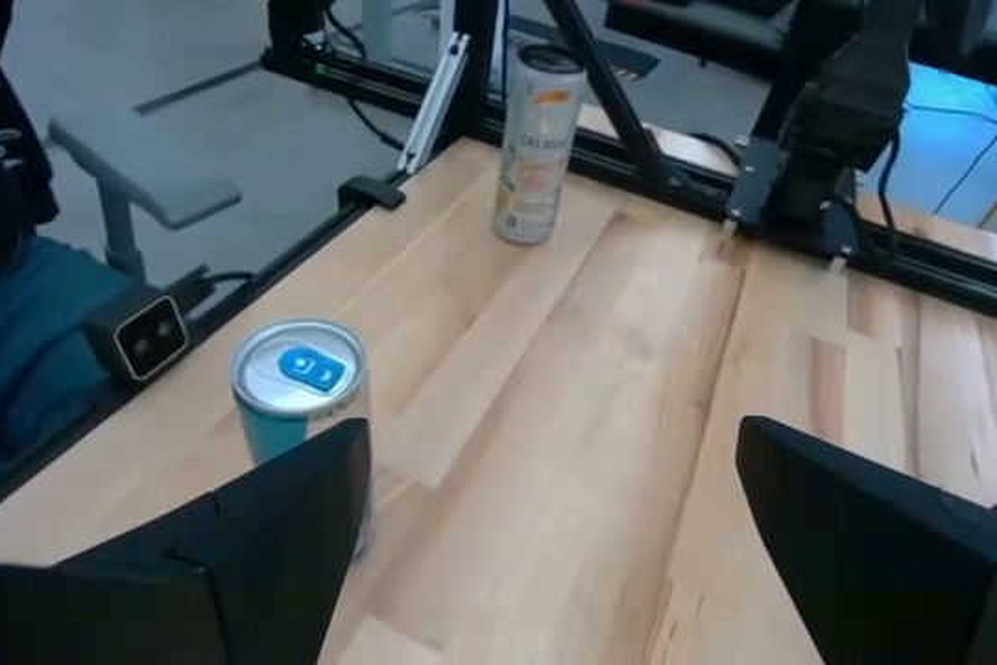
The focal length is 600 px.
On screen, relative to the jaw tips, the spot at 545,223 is higher.
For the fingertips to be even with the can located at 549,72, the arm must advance 38 centimeters.
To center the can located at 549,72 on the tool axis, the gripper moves 2 centimeters to the right and 8 centimeters up.
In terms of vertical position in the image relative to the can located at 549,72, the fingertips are further down.
